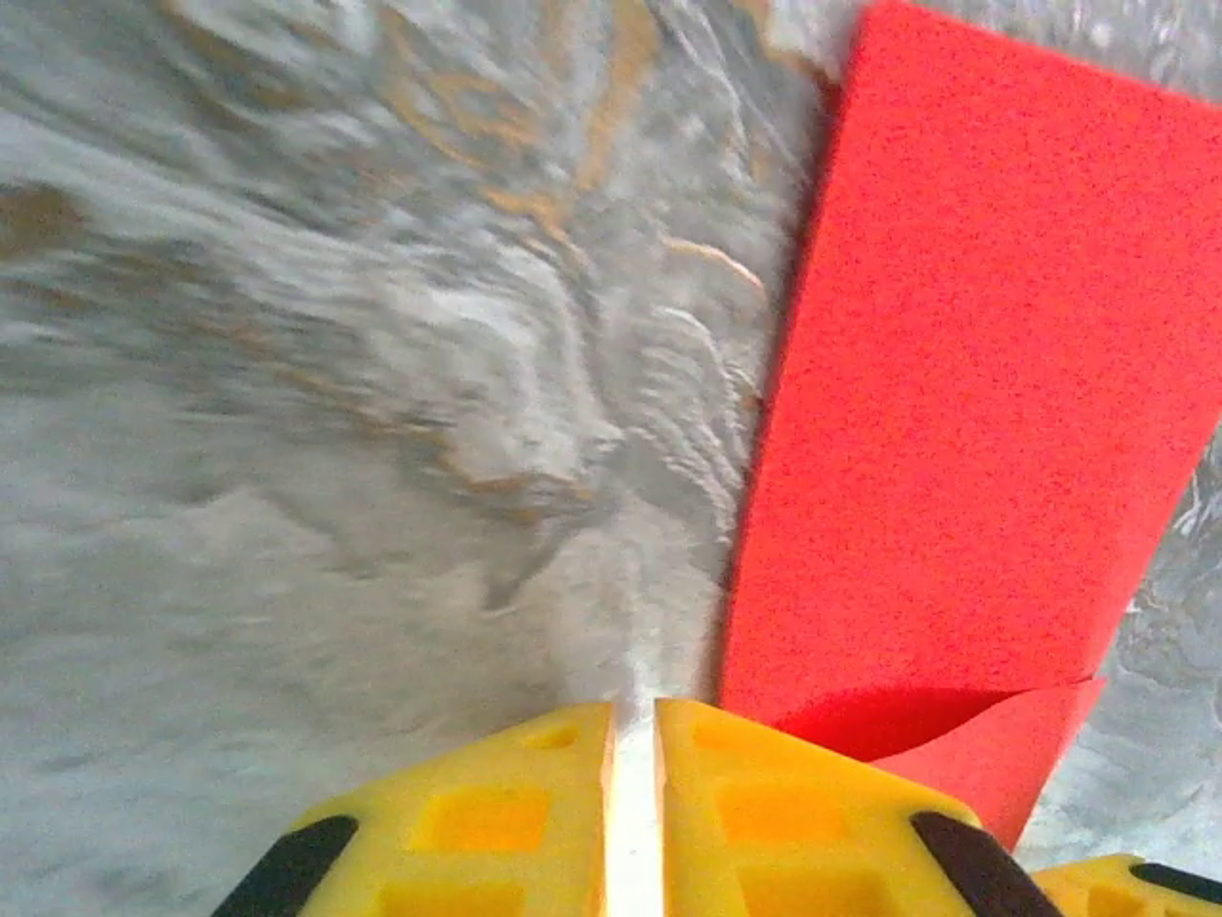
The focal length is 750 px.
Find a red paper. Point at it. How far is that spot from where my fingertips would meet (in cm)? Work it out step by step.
Where the fingertips would meet: pixel (630, 741), depth ≈ 9.3 cm
Red paper: pixel (990, 421), depth ≈ 10.5 cm
Ahead = object depth - fingertip depth = 10.5 - 9.3 = 1.2 cm
Right of the fingertips ≈ 5.1 cm
Down from the fingertips ≈ -4.0 cm
Distance = sqrt(ahead^2 + right^2 + down^2) = sqrt(1.2^2 + 5.1^2 + (-4.0)^2) = 6.6 cm
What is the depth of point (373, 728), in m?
0.079
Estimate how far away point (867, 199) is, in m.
0.085
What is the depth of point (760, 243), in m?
0.082
